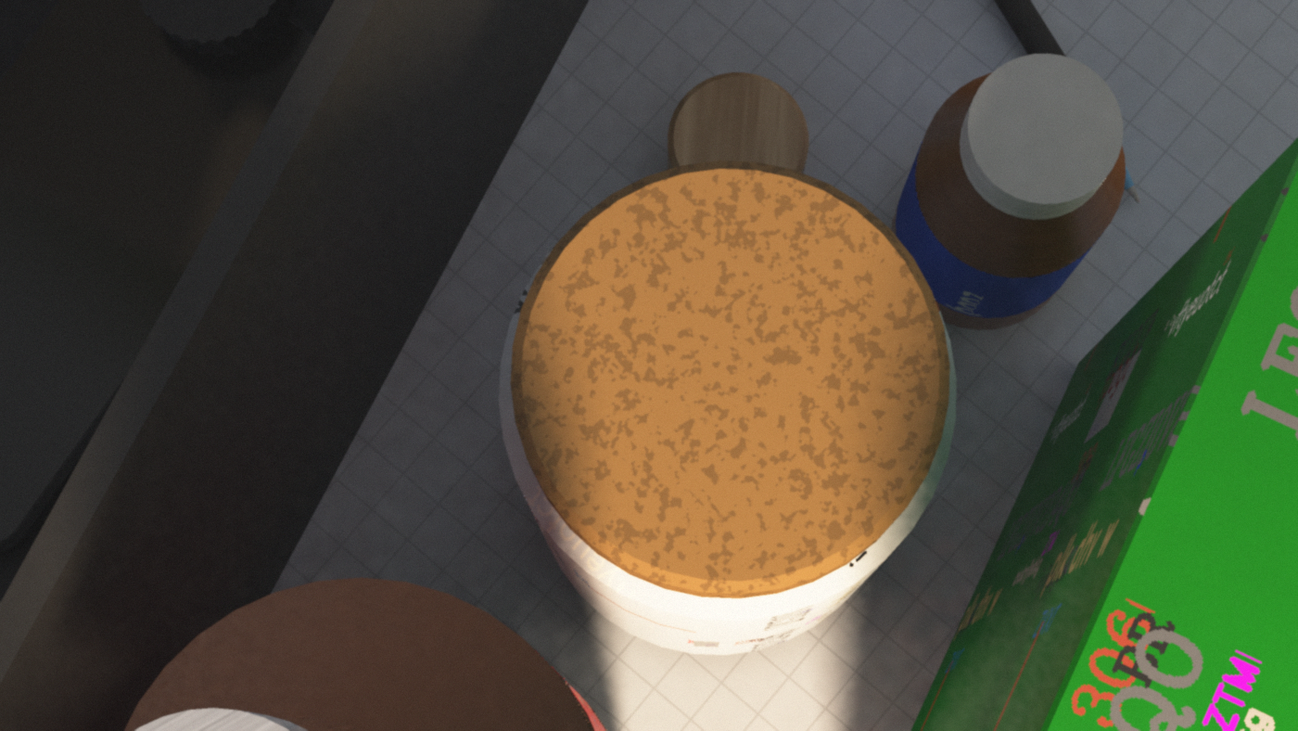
[request] How far apart are the jar located at <726, 403> and the bottle located at <1012, 188> in real space, point to point? (in inches)
[reply] Approximately 3 inches.
[request] Please report the distance between the lens and the bottle located at <1012, 188>. (in inches)
[reply] Approximately 18 inches.
[request] Do you think the surface at <740, 64> or the surface at <224, 391> is closer to the camera?
[reply] The surface at <224, 391>.
[request] Would the surface at <389, 124> be more than 9 inches from the camera in this shot?
[reply] Yep.
